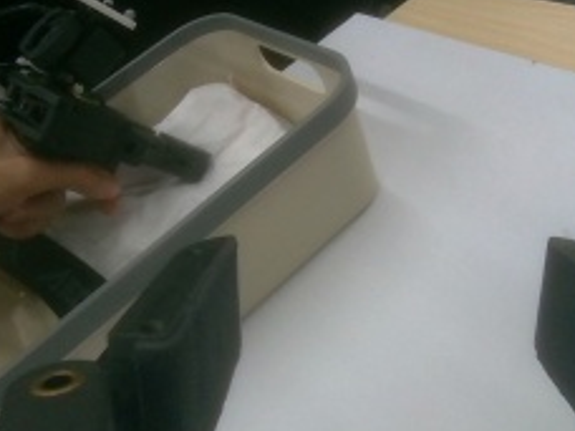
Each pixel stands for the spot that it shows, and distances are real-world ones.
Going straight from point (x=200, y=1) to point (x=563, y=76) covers one hundred four centimetres.
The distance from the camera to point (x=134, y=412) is seven centimetres.
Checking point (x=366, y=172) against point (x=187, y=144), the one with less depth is point (x=366, y=172).
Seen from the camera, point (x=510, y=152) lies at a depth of thirty-three centimetres.
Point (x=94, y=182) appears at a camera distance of thirty-five centimetres.
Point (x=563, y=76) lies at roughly thirty-six centimetres from the camera.
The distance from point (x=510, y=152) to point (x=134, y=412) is thirty-one centimetres.
